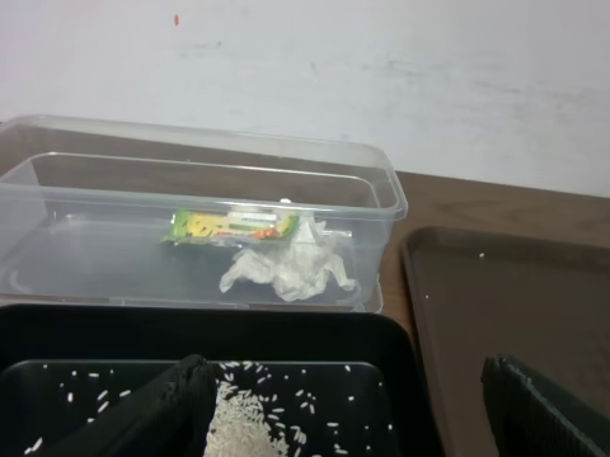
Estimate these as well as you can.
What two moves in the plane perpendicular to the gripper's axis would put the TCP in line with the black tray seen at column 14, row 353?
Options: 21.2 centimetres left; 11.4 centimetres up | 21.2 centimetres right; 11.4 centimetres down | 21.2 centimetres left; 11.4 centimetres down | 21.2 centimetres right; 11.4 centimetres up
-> 21.2 centimetres left; 11.4 centimetres down
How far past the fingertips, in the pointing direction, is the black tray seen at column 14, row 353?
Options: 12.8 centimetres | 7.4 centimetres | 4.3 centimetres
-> 12.8 centimetres
